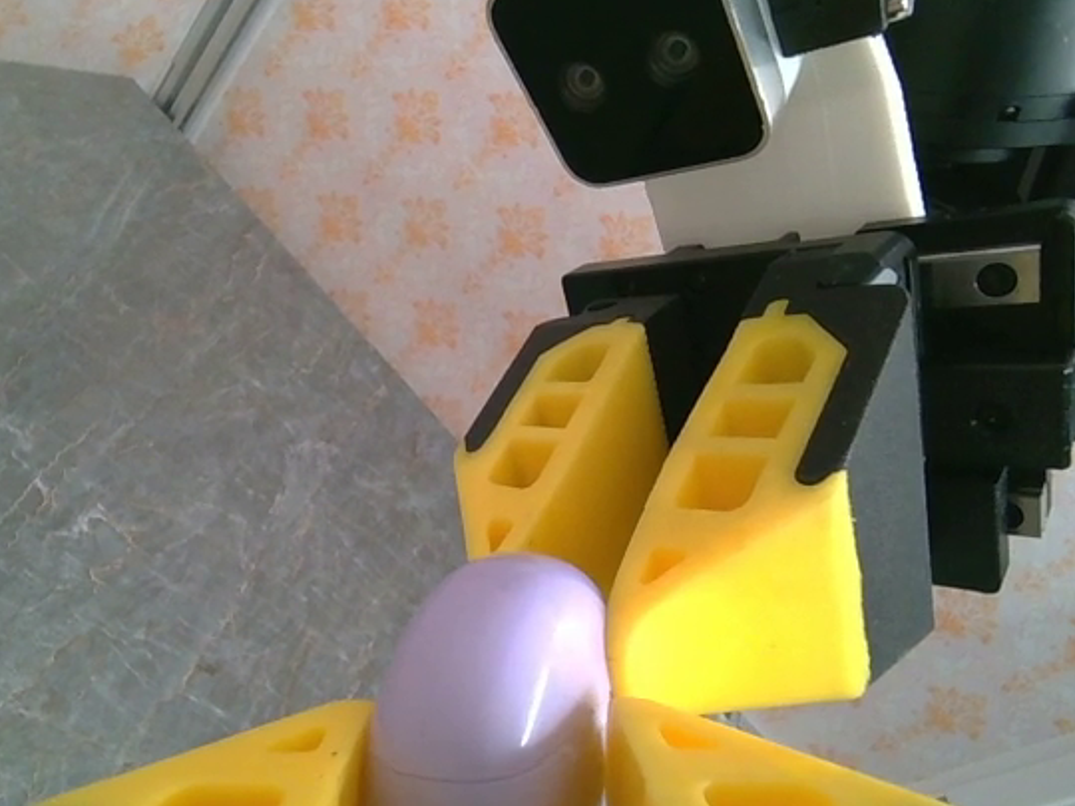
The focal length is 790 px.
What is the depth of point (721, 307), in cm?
15.3
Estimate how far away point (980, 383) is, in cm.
13.3
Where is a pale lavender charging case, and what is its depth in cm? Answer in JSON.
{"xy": [486, 731], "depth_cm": 7.5}
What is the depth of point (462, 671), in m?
0.08
